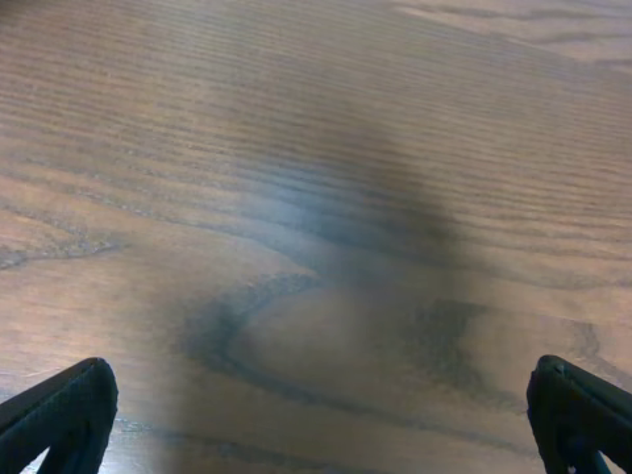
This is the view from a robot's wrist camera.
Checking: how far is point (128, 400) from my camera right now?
Depth: 152 millimeters.
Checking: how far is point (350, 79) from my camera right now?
Depth: 230 millimeters.
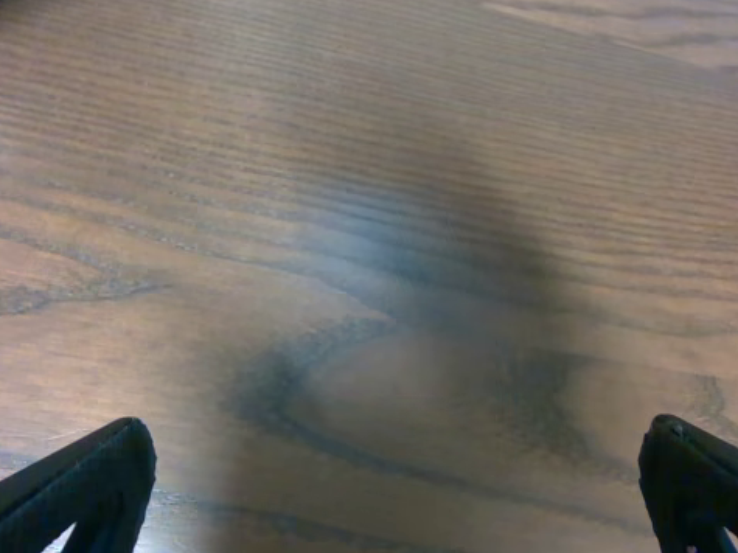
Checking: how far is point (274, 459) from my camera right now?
Depth: 161 millimeters.
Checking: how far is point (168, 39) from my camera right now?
Depth: 215 millimeters.
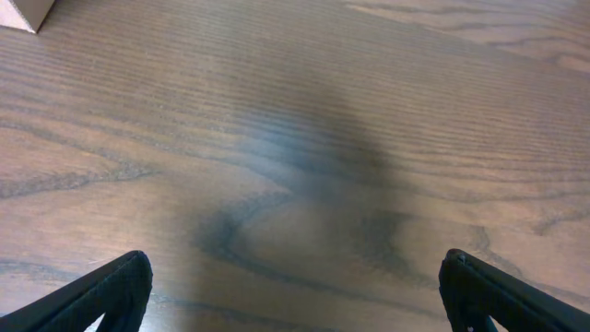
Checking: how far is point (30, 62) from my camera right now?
Depth: 181 millimeters.
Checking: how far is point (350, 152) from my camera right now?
Depth: 204 millimeters.
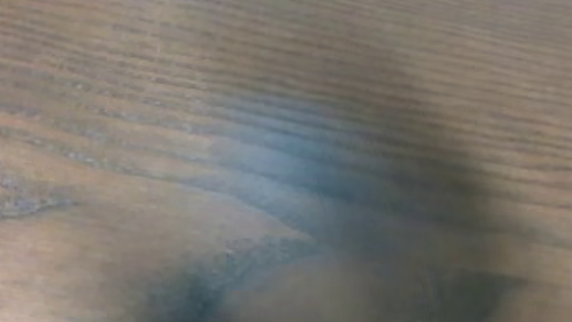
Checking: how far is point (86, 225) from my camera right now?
Depth: 173 millimeters.
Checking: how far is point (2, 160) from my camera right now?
Depth: 178 millimeters.
